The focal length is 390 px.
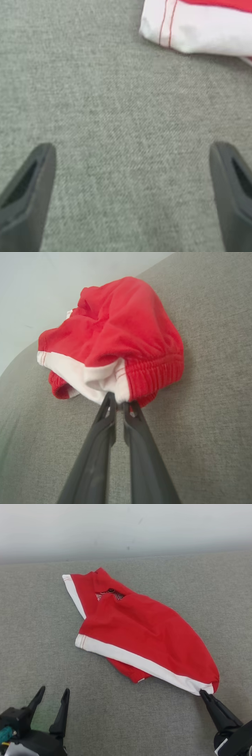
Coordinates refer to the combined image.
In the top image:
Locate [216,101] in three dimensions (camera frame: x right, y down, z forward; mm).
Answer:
(41, -11, 175)

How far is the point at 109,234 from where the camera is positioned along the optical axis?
0.396 ft

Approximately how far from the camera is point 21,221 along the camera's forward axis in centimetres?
8.0

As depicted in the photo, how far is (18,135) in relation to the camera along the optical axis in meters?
0.140

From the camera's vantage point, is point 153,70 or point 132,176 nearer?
point 132,176

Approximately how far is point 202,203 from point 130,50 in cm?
8.8

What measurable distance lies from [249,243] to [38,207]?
1.85 inches

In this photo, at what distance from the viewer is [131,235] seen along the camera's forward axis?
122 mm

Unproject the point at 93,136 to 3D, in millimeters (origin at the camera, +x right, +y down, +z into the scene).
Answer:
(-12, 4, 146)

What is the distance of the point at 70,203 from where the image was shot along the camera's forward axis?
0.125 m

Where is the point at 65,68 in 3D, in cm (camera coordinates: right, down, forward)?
(-2.7, -2.5, 17.0)

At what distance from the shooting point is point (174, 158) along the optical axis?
0.480ft

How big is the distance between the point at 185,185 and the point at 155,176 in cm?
1.1

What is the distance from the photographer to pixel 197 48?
189 mm

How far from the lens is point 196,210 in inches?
5.21

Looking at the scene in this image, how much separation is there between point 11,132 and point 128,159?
0.144 ft

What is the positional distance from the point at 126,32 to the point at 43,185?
12.5 centimetres

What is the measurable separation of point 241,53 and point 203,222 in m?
0.093

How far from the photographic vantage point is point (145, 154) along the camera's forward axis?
0.477 ft
